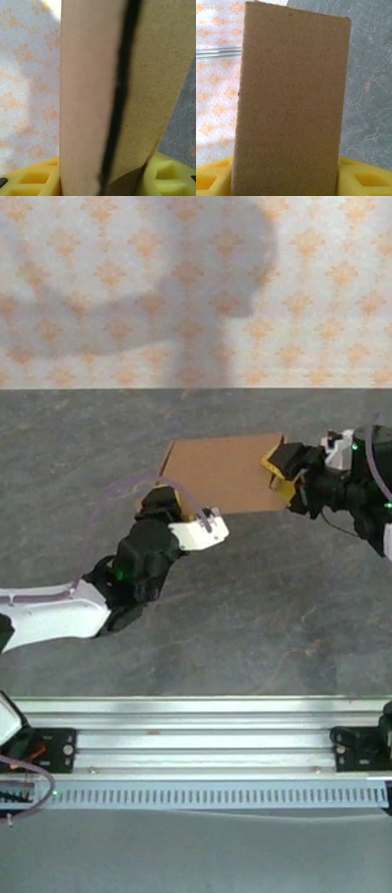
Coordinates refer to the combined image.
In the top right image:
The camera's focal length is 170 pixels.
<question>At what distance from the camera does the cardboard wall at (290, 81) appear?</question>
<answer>6.6cm</answer>
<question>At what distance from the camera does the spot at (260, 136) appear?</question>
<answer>6.5cm</answer>
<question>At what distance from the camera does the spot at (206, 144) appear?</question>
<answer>70.6cm</answer>
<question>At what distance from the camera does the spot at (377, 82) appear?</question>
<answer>28.5cm</answer>
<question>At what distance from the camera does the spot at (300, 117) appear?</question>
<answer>6.7cm</answer>
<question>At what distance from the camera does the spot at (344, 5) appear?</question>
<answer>32.5cm</answer>
